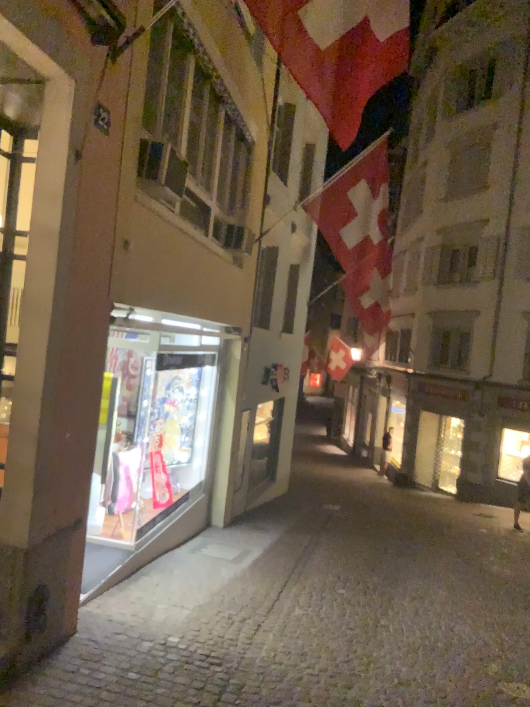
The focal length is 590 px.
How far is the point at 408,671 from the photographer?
418 centimetres

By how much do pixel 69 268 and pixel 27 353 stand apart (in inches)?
22.6

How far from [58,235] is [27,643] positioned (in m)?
2.49

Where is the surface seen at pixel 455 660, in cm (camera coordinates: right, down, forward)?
(143, 235, 443)

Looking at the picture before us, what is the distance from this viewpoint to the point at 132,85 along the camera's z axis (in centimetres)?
419

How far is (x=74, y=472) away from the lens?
3910 millimetres

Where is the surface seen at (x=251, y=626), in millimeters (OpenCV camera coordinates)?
(-101, 2206, 4652)

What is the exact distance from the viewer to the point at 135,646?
13.2 ft

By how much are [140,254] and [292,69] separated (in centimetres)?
187

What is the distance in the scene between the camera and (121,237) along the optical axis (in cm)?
448

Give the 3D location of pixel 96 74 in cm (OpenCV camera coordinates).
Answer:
(-103, -167, 365)

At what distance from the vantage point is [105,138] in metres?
3.86

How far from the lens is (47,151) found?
355 cm

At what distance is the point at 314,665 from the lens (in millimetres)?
4109

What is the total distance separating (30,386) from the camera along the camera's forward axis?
3.56 metres
